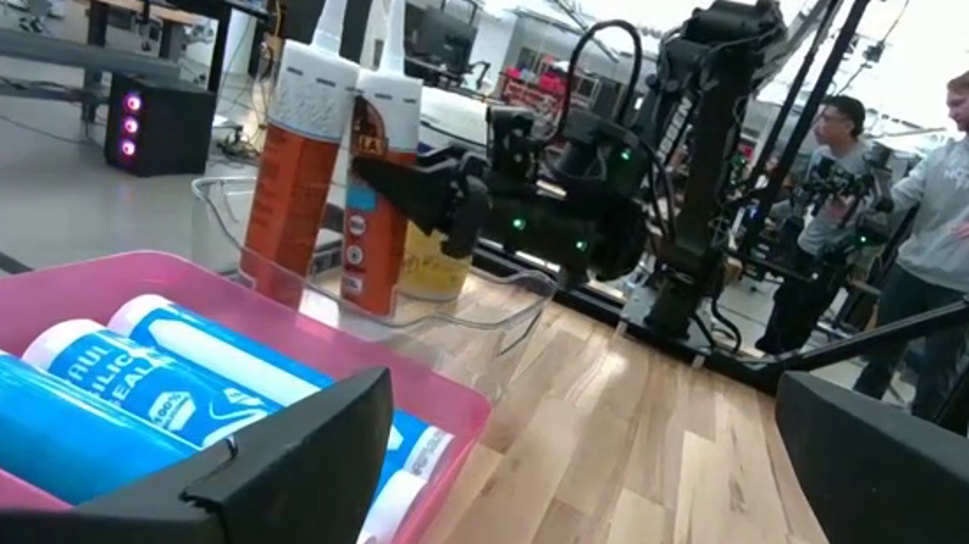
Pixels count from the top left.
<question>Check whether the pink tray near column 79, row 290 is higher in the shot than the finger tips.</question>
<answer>yes</answer>
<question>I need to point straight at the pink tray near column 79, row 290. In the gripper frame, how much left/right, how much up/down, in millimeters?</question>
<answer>left: 285 millimeters, then down: 51 millimeters</answer>
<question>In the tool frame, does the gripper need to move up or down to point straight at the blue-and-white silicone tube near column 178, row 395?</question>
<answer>down</answer>
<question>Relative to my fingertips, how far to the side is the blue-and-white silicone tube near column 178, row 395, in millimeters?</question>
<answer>left: 202 millimeters</answer>
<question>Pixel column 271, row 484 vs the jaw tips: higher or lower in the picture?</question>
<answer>lower</answer>
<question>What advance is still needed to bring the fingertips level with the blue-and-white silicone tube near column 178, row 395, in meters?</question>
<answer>0.161 meters</answer>
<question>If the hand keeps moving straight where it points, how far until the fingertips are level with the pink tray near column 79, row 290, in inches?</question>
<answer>8.4 inches</answer>
